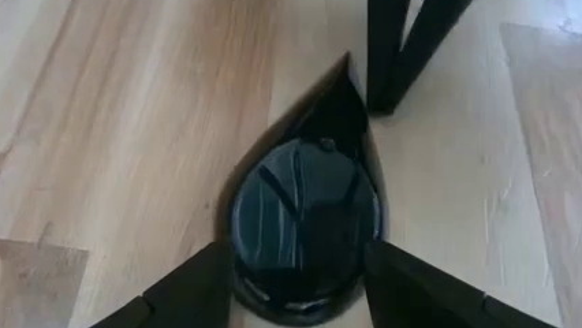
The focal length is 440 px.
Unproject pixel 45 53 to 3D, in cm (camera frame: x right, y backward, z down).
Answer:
(-8.4, -14.8, -3.8)

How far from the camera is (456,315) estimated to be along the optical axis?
0.068 meters

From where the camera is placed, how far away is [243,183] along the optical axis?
12.4 centimetres

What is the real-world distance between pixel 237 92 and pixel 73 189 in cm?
6.1

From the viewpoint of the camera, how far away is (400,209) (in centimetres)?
13.6

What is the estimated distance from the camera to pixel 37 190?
122mm

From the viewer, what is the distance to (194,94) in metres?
0.147

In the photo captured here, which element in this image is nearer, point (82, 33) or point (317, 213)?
point (317, 213)

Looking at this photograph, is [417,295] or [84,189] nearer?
[417,295]

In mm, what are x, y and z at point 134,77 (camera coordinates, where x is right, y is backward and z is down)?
(-53, -148, -29)

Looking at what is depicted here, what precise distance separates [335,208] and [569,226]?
0.252ft

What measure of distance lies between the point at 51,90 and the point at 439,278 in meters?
0.129

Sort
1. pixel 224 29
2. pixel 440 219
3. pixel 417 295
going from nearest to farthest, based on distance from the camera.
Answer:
pixel 417 295
pixel 440 219
pixel 224 29

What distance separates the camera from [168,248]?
0.120m

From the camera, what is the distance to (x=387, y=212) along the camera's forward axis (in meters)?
0.135

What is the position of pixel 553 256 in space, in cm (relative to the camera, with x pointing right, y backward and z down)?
(7.8, -13.5, 2.8)

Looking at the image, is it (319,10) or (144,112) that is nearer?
(144,112)

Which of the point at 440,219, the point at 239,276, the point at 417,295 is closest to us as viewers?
the point at 417,295

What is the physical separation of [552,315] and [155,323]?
4.47 inches

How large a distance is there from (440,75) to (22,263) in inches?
5.87

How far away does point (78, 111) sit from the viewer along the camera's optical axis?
0.138 metres

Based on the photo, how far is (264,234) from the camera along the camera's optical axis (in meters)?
0.116

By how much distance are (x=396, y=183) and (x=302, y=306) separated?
51 mm
